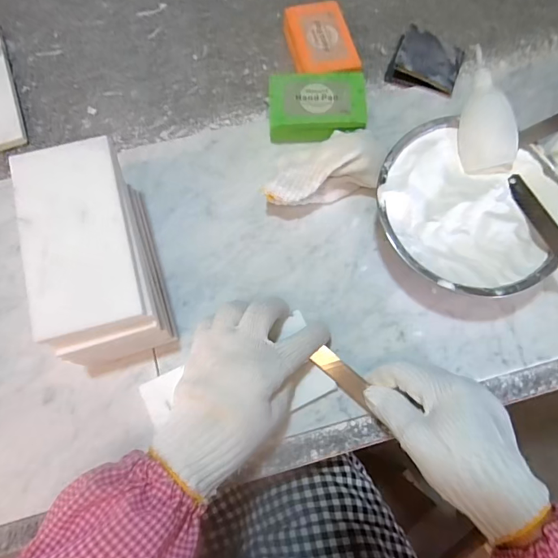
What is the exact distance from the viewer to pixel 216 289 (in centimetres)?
38.0

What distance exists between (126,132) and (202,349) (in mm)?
262

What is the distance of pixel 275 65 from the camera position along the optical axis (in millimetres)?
474

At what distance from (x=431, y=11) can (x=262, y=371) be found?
479mm

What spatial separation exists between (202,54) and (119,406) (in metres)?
0.39

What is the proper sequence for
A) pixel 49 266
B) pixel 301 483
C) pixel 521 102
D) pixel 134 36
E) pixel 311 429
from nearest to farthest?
pixel 49 266 < pixel 311 429 < pixel 301 483 < pixel 521 102 < pixel 134 36

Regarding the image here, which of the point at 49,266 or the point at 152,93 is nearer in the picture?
the point at 49,266

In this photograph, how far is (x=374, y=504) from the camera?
40.2cm

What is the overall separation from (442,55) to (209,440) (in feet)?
1.50

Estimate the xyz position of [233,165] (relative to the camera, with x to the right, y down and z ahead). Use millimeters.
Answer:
(-45, -112, 418)

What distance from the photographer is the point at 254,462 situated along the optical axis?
34.1 centimetres

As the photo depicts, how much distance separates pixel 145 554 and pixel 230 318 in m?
0.16

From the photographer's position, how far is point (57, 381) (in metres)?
0.35

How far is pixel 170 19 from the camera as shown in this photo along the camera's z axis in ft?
1.62

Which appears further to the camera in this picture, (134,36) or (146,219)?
(134,36)

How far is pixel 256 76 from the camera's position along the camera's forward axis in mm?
467

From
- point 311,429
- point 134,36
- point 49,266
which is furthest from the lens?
point 134,36

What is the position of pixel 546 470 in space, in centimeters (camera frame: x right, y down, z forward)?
(72.7, 52.0, 108.3)

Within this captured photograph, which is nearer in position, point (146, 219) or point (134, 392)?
point (134, 392)

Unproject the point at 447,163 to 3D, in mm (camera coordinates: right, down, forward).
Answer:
(151, -103, 371)

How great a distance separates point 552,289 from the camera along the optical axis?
37.9cm

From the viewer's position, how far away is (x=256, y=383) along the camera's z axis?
285 mm
